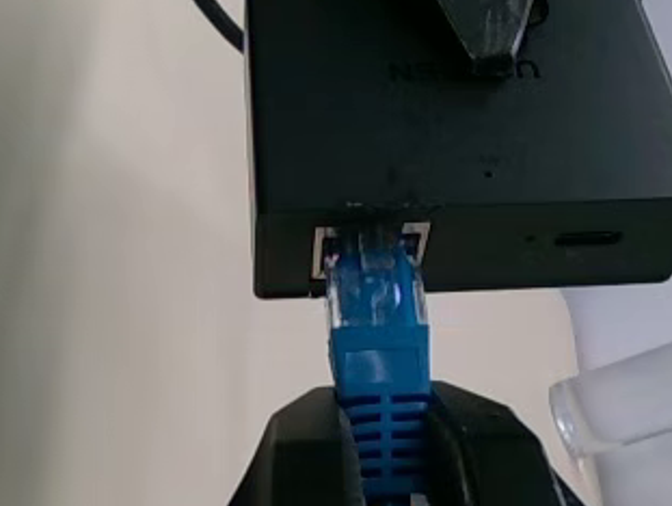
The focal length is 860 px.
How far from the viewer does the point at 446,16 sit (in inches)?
4.69

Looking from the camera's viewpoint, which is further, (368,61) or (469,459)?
(368,61)

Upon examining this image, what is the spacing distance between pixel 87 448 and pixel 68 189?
0.091 meters

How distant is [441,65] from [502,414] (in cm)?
5.3

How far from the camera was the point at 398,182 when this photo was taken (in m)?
0.108

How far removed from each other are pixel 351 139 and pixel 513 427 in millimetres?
45

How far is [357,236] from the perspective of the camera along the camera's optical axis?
10.9 cm

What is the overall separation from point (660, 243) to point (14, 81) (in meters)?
0.232

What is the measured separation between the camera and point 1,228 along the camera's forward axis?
24.8 centimetres

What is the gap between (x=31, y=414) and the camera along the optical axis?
0.227m

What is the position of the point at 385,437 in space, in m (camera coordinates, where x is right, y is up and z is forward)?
(0.005, -0.020, 0.091)

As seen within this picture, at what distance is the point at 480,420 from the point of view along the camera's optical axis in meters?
0.085

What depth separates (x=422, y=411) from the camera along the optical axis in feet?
0.301

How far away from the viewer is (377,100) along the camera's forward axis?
0.376 feet

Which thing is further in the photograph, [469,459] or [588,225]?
[588,225]

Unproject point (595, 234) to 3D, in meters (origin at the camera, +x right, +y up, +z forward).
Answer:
(0.034, 0.002, 0.114)

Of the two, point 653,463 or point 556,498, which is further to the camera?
point 653,463

